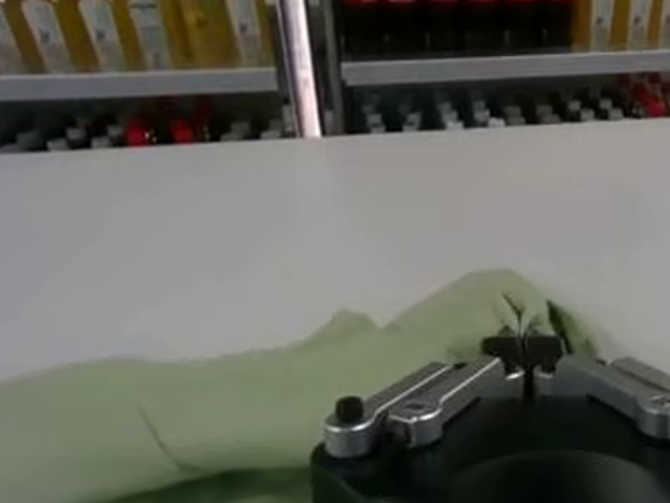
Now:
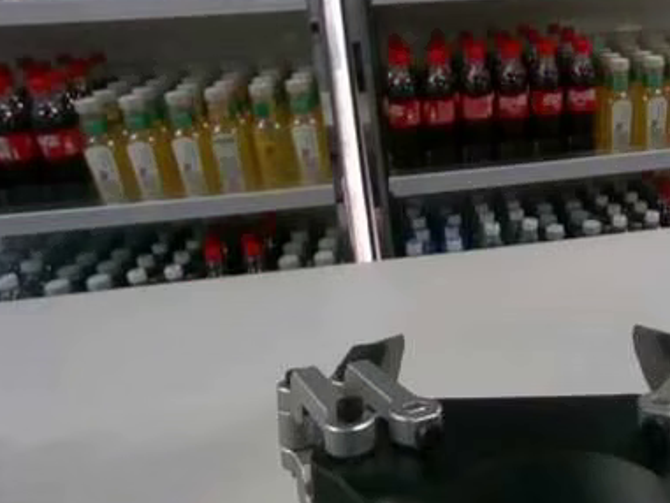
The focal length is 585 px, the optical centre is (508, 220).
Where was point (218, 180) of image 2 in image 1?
[140, 54]
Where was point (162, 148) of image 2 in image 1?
[67, 10]
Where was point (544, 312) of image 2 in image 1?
[513, 198]
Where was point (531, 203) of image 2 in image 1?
[498, 103]
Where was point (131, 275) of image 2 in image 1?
hidden
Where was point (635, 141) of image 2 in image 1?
[615, 39]
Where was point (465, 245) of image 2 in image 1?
hidden
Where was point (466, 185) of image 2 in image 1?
[429, 77]
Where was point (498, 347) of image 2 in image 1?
[458, 233]
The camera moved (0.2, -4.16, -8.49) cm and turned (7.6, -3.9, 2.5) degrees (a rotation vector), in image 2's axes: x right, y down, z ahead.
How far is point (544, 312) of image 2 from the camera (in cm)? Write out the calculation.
Match in image 1: (513, 198)
Lens distortion: small
Corrected for the turn = (513, 198) rotated by (-7.6, 3.9, -2.5) degrees = (554, 275)
Shift in y = 275 − 312 = -37 px
Pixels from centre = 275 − 220 = 55 px
Depth = (focal length × move down − pixels from centre × move ahead) / shift = (585 × (-4.16) − 55 × (-8.49)) / (-37) = (-2433.6 − (-466.95)) / (-37) = -1966.65 / (-37) = 53.2 cm
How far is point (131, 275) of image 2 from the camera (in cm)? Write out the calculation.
Match in image 1: hidden, so can't triangulate
Depth ≈ 111.4 cm
